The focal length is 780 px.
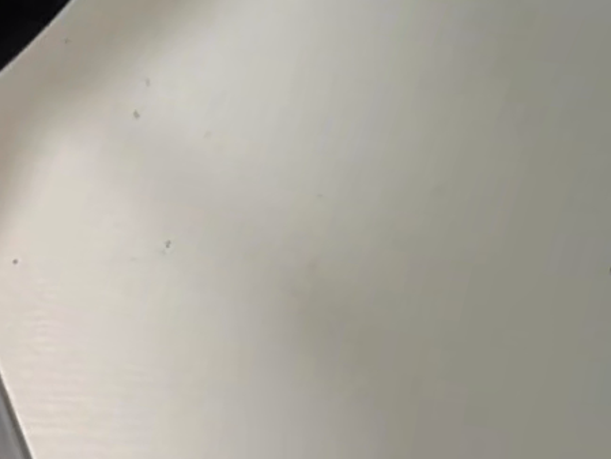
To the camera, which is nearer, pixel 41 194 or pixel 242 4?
pixel 41 194

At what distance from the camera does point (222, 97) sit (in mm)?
278

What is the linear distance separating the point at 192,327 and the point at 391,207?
3.12 inches

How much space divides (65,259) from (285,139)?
86 millimetres

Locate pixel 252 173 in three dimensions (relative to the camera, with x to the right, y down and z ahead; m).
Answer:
(-0.019, -0.019, 0.269)

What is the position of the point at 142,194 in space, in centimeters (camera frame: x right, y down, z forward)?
(-5.6, -1.2, 26.4)

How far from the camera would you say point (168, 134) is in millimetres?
271

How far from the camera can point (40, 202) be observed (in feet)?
0.847

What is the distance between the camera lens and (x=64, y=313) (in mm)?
249

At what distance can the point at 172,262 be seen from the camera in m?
0.258

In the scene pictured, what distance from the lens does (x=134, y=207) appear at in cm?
26.2

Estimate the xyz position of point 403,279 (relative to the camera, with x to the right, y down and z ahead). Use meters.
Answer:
(0.032, 0.017, 0.266)

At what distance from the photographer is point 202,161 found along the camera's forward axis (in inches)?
10.60

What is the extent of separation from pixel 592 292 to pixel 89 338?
16.7 centimetres

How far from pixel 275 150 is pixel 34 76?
0.089 meters

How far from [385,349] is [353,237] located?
3.9 centimetres

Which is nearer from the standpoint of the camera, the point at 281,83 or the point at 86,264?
the point at 86,264

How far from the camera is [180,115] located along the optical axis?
0.899ft

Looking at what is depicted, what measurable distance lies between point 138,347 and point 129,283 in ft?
0.071

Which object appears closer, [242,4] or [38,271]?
[38,271]

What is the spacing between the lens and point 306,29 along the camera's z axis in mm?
292
